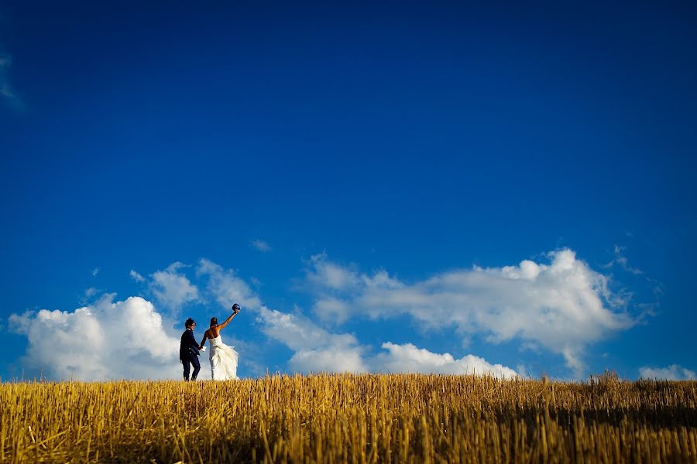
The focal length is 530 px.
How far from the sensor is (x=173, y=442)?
7223mm

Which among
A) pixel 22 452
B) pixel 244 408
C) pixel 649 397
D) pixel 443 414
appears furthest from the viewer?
pixel 649 397

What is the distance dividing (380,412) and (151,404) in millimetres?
4742

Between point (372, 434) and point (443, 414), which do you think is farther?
point (443, 414)

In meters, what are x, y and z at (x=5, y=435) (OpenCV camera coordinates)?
(-4.81, 2.84, 7.41)

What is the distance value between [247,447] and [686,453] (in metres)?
4.89

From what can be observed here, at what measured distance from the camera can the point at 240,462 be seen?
6.37 meters

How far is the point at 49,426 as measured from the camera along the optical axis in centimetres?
836

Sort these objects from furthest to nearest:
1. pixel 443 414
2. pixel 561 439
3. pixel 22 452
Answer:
pixel 443 414 > pixel 22 452 > pixel 561 439

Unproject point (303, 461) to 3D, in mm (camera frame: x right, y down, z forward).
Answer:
(-466, 2361, 5449)

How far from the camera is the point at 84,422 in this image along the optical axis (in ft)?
28.9

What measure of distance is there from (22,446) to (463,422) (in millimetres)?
5905

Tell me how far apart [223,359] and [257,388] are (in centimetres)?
551

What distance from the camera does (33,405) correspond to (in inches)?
381

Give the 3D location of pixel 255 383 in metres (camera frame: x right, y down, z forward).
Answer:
(-2.49, 4.04, 14.13)

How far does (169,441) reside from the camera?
7.41 meters

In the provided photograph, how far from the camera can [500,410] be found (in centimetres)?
851

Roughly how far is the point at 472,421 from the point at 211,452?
325cm

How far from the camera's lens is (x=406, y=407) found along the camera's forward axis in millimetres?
8258

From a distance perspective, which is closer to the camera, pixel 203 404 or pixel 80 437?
pixel 80 437

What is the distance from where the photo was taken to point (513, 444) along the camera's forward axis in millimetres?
5938

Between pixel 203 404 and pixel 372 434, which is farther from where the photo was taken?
pixel 203 404

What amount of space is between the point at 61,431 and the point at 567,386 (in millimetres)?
13652
